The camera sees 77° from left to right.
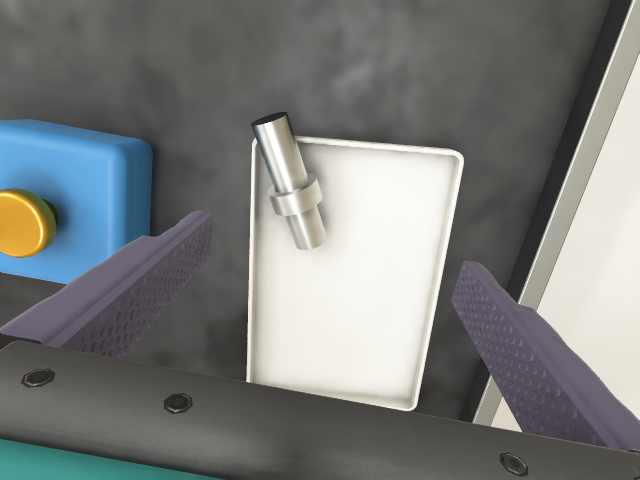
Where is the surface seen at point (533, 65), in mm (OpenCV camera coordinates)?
(176, -144, 330)

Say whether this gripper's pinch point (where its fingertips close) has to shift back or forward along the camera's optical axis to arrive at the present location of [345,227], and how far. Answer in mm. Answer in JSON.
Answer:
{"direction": "forward", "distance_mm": 170}

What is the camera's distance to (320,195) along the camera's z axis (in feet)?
1.120

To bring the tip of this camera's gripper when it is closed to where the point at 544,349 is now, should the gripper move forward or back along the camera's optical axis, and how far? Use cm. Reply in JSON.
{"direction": "back", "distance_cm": 7.8}

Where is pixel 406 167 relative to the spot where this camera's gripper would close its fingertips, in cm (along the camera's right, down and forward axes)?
(7.0, -7.4, 14.9)

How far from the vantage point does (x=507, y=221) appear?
37.3 centimetres

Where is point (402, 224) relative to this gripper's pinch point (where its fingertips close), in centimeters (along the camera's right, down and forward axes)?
(7.0, -2.4, 16.6)

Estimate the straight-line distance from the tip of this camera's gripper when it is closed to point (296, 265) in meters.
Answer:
0.188

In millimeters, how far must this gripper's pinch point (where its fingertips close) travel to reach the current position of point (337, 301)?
203

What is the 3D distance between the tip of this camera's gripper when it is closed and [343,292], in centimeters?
19.7

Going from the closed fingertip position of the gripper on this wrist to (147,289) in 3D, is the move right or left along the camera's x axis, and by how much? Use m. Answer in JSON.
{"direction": "left", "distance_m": 0.066}

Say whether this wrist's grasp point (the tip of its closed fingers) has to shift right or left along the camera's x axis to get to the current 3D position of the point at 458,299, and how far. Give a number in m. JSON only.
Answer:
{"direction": "right", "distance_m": 0.062}

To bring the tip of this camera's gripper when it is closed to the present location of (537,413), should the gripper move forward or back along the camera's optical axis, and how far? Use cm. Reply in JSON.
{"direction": "back", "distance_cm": 8.7}

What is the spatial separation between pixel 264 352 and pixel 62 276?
202 millimetres

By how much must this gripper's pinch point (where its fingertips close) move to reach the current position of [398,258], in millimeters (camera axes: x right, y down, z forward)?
(68, 8, 177)

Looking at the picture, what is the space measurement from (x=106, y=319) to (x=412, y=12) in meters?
0.323

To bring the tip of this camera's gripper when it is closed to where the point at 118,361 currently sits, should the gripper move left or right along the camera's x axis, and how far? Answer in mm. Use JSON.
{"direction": "left", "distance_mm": 46}

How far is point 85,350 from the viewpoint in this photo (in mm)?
102

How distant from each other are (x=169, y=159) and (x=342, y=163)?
160 millimetres

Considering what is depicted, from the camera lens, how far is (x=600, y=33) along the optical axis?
31.7 centimetres
